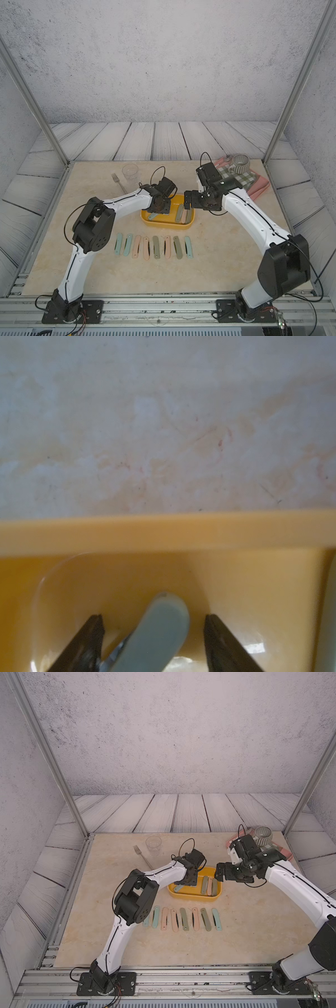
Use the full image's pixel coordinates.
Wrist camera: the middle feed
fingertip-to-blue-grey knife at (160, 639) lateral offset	0.7 centimeters to the right
